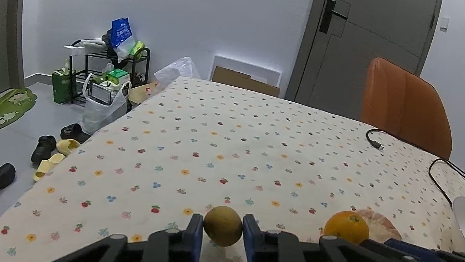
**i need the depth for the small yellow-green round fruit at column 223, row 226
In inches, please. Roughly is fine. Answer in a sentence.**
From the viewpoint of this photo, the small yellow-green round fruit at column 223, row 226 is 6in away.

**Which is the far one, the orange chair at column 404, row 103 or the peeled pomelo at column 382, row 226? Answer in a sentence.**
Of the two, the orange chair at column 404, row 103 and the peeled pomelo at column 382, row 226, the farther is the orange chair.

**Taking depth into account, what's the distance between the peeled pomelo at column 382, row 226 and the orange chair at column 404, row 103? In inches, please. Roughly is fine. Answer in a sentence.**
Measured in 3D, the distance from the peeled pomelo at column 382, row 226 to the orange chair at column 404, row 103 is 23in.

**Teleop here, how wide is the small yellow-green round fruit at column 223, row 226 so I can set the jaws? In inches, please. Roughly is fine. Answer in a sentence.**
The real-world width of the small yellow-green round fruit at column 223, row 226 is close to 1in.

